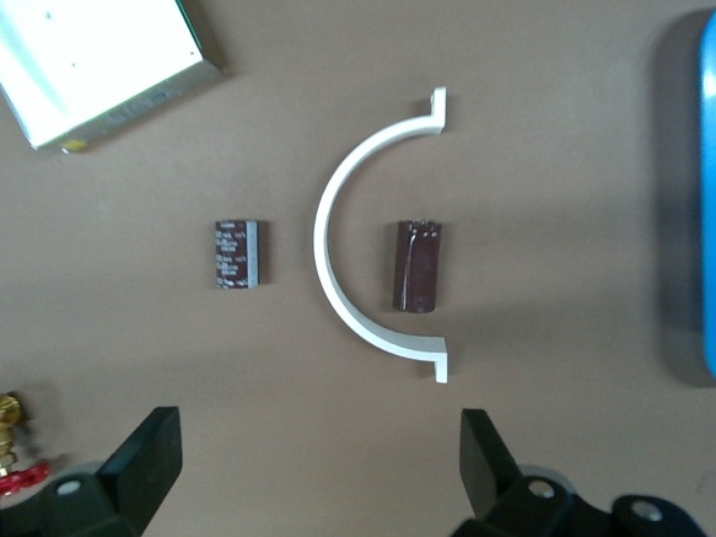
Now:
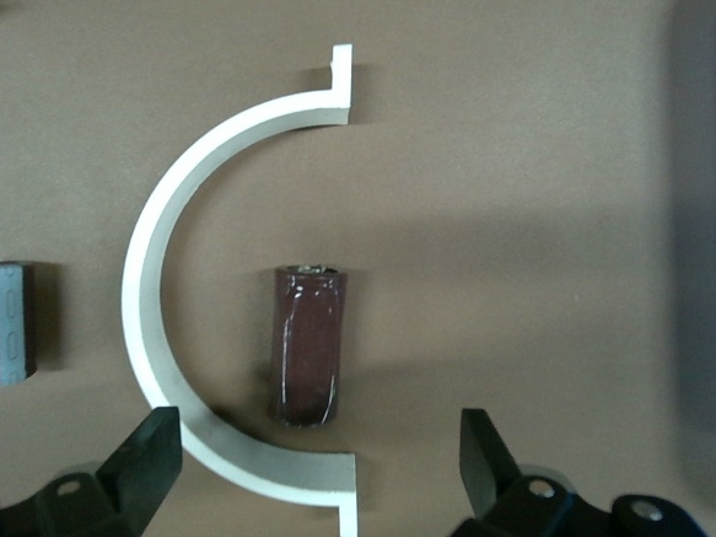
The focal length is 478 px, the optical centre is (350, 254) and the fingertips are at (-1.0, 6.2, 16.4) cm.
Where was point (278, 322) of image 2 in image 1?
[398, 255]
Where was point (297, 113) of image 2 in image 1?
[411, 131]
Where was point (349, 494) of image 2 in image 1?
[442, 354]
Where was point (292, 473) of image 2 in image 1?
[407, 343]
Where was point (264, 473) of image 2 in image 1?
[390, 341]
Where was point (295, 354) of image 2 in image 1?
[412, 269]
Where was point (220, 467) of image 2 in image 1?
[365, 335]
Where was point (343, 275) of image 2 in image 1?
[438, 225]
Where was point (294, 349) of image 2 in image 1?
[411, 267]
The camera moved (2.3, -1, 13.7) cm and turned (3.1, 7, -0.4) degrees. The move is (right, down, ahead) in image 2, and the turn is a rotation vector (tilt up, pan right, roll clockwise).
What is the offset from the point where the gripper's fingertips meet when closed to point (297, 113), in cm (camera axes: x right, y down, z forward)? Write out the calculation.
In image 1: (411, 131)
Lens distortion: small
Corrected for the turn = (411, 131) rotated by (-3.1, -7, 0.4) degrees = (353, 159)
Shift in x = 353 - 297 = 56 px
Pixels from centre = 353 - 350 = 3 px
Depth = (focal length * move right - pixels from centre * move ahead) / shift = (478 * 2.3 - 3 * 13.7) / 56 = (1099.4 - 41.1) / 56 = 1058.3 / 56 = 18.9 cm
Right of the camera = (x - centre x) * depth / focal length = (297 - 350) * 18.9 / 478 = -2.1 cm
Down from the camera = (y - centre y) * depth / focal length = (113 - 254) * 18.9 / 478 = -5.6 cm
From the fingertips = (right, down, depth) - fingertips = (-2.1, -5.6, 18.9) - (-1.0, 6.2, 16.4) = (-1.1, -11.8, 2.5) cm
Between the fingers? no
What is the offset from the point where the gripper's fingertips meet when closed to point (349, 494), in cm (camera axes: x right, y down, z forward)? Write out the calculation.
In image 1: (442, 354)
Lens distortion: small
Corrected for the turn = (442, 354) rotated by (-3.1, -7, 0.4) degrees = (383, 380)
Shift in y = 380 - 494 = -114 px
Pixels from centre = 380 - 254 = 126 px
Depth = (focal length * move down - pixels from centre * move ahead) / shift = (478 * (-1) - 126 * 13.7) / (-114) = (-478 - 1726.2) / (-114) = -2204.2 / (-114) = 19.3 cm
Right of the camera = (x - centre x) * depth / focal length = (349 - 350) * 19.3 / 478 = 0.0 cm
Down from the camera = (y - centre y) * depth / focal length = (494 - 254) * 19.3 / 478 = 9.7 cm
From the fingertips = (right, down, depth) - fingertips = (0.0, 9.7, 19.3) - (-1.0, 6.2, 16.4) = (1.0, 3.5, 2.9) cm
Between the fingers? no
